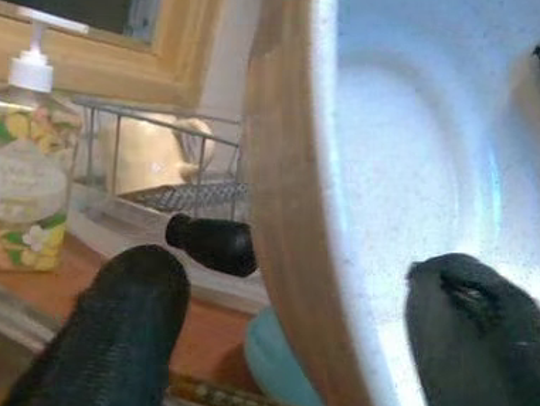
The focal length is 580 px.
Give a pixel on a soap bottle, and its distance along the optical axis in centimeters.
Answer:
(10, 192), 38.8 centimeters

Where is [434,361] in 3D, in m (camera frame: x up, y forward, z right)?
(-0.024, 0.086, 0.024)

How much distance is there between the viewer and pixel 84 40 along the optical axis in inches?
25.74

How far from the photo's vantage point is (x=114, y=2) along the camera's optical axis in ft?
2.347

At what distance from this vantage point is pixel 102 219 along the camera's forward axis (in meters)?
0.509

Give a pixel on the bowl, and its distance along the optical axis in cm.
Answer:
(462, 200), 17.4 cm

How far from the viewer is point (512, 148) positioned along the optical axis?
0.590ft

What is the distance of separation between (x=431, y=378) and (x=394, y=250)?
0.075 meters

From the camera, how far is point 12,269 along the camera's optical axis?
40.4 cm

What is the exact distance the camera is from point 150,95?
720mm

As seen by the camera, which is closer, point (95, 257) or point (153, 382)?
point (153, 382)

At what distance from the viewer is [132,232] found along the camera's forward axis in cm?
49.9

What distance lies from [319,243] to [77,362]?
32 mm

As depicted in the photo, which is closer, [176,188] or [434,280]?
[434,280]

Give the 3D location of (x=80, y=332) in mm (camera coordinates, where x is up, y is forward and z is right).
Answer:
(-17, 72, -25)

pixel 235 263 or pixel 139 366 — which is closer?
pixel 139 366

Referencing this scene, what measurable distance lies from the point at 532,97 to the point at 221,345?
0.268m

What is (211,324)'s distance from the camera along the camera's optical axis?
0.416 m

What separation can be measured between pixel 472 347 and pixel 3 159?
1.223 feet
